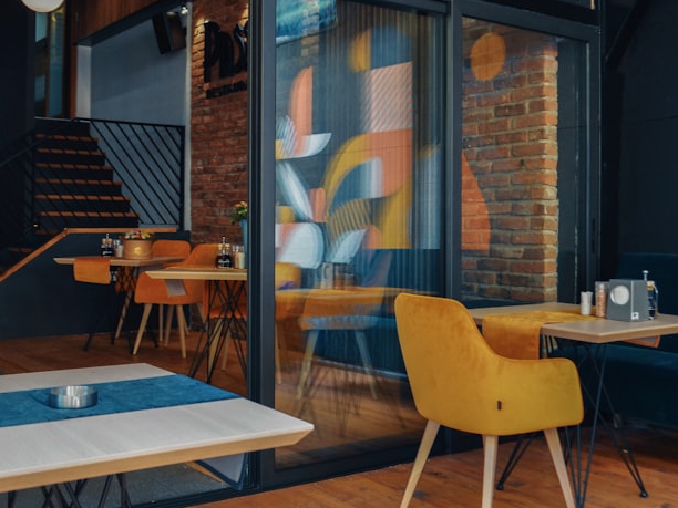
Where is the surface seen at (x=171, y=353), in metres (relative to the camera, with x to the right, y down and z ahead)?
(-1.45, 0.86, 7.32)

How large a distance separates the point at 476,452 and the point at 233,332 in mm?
2347

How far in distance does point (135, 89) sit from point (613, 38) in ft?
22.6

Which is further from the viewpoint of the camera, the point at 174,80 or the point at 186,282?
the point at 174,80

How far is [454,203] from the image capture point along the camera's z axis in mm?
4381

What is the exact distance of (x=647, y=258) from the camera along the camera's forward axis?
4.96 m

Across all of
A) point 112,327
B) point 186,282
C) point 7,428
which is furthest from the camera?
point 112,327

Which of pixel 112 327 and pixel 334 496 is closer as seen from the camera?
pixel 334 496

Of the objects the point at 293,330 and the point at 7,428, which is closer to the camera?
the point at 7,428

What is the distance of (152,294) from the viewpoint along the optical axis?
7190 mm

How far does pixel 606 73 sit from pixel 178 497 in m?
3.54

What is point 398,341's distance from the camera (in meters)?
4.33

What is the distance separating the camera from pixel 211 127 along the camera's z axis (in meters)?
8.56

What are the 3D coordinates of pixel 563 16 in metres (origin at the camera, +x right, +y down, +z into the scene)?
(1.30, -1.38, 4.88)

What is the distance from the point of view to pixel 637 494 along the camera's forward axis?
3.77 metres

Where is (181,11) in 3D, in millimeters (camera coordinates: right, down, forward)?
(-1700, -2611, 8961)

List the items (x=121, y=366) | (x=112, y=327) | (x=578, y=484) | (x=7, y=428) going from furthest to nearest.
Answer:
(x=112, y=327) > (x=578, y=484) > (x=121, y=366) > (x=7, y=428)

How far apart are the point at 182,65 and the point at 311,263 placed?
5982 mm

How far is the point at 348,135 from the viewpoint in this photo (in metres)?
4.04

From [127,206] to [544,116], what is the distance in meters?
6.29

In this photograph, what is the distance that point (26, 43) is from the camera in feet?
32.1

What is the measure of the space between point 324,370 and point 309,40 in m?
1.53

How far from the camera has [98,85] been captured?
11.8 metres
